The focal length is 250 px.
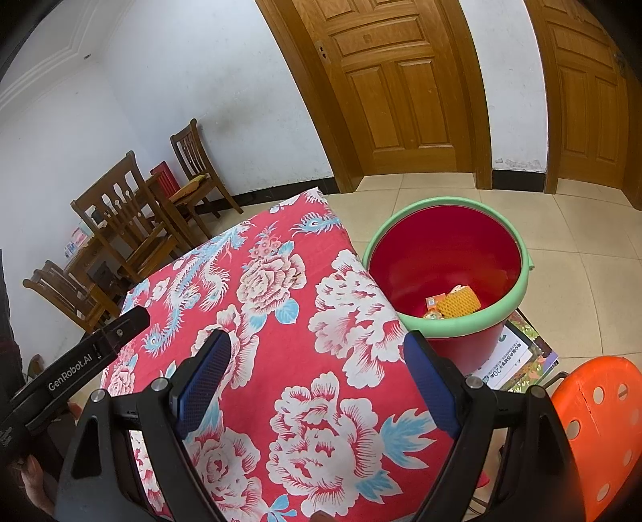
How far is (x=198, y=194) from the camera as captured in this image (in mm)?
1638

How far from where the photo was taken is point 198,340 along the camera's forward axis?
0.318 metres

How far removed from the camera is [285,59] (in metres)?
1.011

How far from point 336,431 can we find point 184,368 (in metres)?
0.156

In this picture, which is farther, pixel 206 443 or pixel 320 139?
pixel 320 139

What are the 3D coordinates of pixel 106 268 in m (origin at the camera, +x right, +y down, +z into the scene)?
(-1.775, 0.021, 1.507)

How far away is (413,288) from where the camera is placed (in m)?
0.474

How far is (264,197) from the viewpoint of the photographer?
1963mm

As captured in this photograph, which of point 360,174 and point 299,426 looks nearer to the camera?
point 299,426

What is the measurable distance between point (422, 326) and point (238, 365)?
211mm

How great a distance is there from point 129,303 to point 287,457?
1.875 ft

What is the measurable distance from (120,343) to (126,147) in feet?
10.841

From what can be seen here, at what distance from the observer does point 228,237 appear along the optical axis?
514 mm

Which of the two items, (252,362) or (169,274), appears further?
(169,274)

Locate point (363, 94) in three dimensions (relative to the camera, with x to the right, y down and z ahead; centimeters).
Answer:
(27.3, -104.8, 122.4)

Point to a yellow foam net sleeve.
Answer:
(460,302)

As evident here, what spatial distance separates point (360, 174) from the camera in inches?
64.77

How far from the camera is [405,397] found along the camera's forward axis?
0.586 ft
